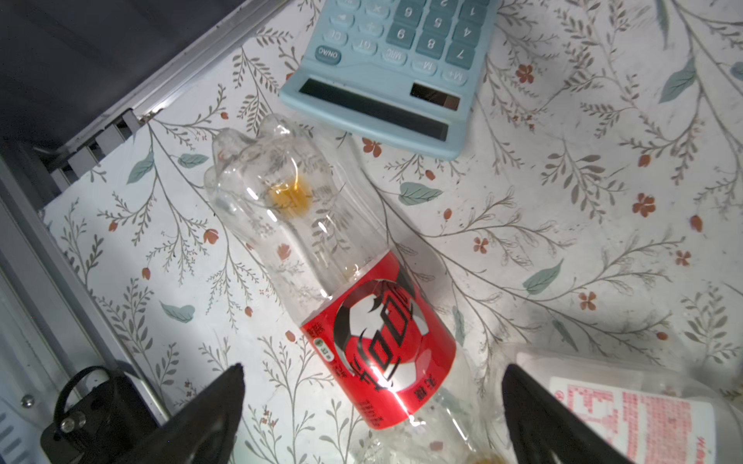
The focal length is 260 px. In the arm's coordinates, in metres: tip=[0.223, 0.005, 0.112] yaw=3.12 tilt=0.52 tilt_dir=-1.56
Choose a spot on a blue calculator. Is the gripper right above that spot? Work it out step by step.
Blue calculator: at (385, 78)
Going straight down, the gripper lands at: (370, 346)
Error right in the picture ≈ 0.010 m
Error up in the picture ≈ 0.151 m
Picture right, in the arm's axes = (cos(yaw), sin(yaw)) = (cos(3.12), sin(3.12)) = (-1.000, 0.022)
Picture up, in the arm's axes = (-sin(yaw), cos(yaw)) = (-0.022, -1.000)
Move = error right · picture right + error up · picture up = 0.010 · (-1.000, 0.022) + 0.151 · (-0.022, -1.000) = (-0.013, -0.151) m
New position = tip + move = (0.223, 0.005) + (-0.013, -0.151) = (0.210, -0.146) m
Distance to move = √((-0.013)² + (-0.151)²) = 0.152 m
Lined up (within 0.02 m)? 0.152 ≥ 0.02, so no
